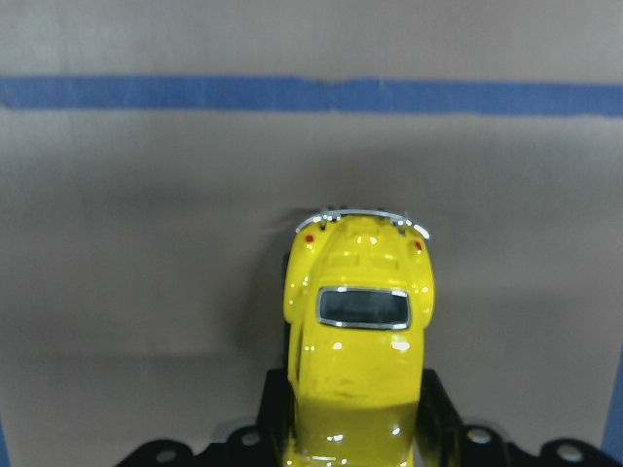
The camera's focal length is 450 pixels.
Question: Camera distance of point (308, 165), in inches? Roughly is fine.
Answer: 6 in

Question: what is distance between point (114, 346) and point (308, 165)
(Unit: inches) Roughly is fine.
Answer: 4 in

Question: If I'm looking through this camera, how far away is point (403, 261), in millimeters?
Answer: 135 mm

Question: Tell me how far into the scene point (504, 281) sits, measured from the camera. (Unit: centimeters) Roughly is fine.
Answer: 16 cm

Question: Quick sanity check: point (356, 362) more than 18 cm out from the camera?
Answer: no

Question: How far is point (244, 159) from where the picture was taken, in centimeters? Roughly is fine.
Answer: 15 cm

